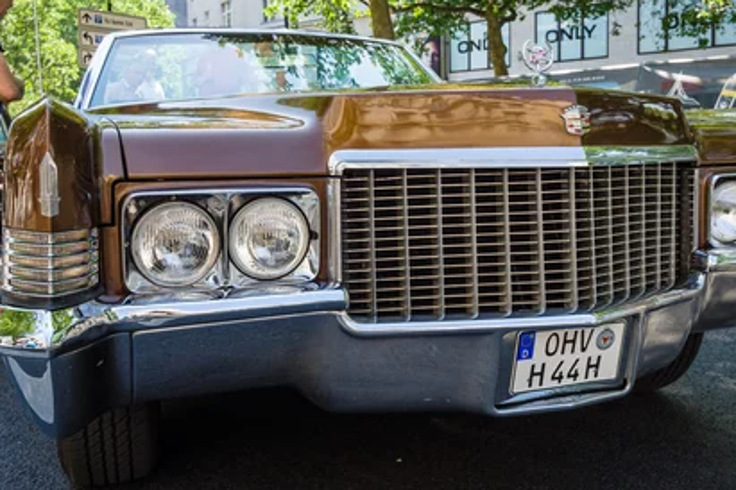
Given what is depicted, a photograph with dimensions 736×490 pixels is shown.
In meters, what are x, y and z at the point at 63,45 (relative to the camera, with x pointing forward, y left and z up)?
(40.53, 14.96, 9.82)

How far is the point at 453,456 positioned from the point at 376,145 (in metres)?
1.25

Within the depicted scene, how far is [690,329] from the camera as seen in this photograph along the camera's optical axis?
8.54 ft

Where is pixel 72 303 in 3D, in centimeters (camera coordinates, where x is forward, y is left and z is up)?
(197, 69, -14)

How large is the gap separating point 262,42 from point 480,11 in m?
14.3

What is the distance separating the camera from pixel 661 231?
255 centimetres

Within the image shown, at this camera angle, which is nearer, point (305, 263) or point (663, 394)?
point (305, 263)

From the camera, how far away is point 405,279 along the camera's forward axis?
2.16 m

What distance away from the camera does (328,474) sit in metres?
2.73

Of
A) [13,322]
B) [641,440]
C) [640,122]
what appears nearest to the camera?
[13,322]

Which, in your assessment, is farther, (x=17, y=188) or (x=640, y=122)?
(x=640, y=122)

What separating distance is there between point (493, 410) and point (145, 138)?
1144 mm

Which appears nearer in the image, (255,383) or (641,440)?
(255,383)

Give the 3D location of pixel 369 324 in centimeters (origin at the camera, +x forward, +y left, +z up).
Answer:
(213, 0, -20)

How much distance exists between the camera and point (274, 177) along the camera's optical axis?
2.09 metres

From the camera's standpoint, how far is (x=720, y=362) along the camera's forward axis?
13.2ft

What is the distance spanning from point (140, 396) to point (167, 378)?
8 centimetres

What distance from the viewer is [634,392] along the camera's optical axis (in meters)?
3.48

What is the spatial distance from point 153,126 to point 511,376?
1143 mm

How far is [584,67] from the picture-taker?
88.4 feet

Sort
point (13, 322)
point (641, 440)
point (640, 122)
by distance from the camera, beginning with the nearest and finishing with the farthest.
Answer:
1. point (13, 322)
2. point (640, 122)
3. point (641, 440)

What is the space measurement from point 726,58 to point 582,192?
24.4m

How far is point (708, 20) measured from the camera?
1524 cm
